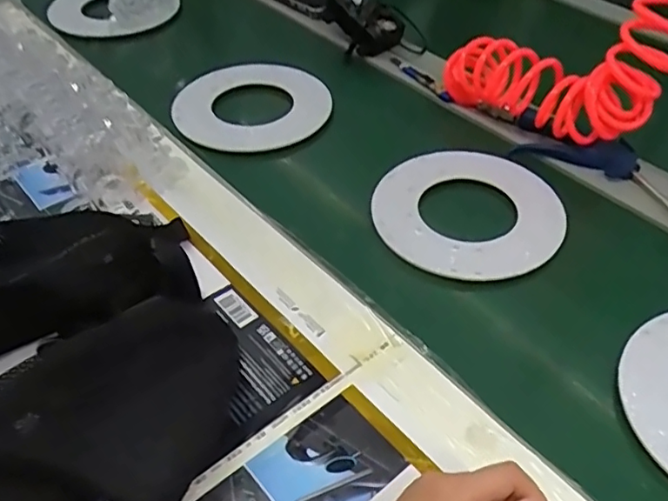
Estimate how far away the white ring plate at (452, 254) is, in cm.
59.5
